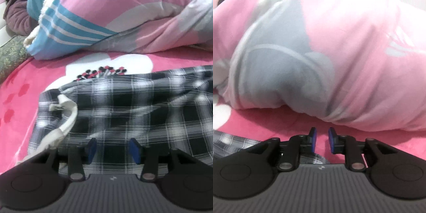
- Give the 3D distance separating point (85, 98) and the pink bedsheet at pixel (13, 105). Use cm. Round it.
- 23 cm
- I need to know: is the pink bedsheet at pixel (13, 105) over 45 cm from the camera?
- no
- Tell me how far into the scene point (74, 157) sits, measured from the camera. Use cm. Round it.
- 8 cm
- How far away does point (137, 147) sit from the point where this was shot in cm? Round it.
- 10 cm
- Give the 3D distance separating point (107, 126) and point (20, 90). Use cm. Round it.
- 29 cm
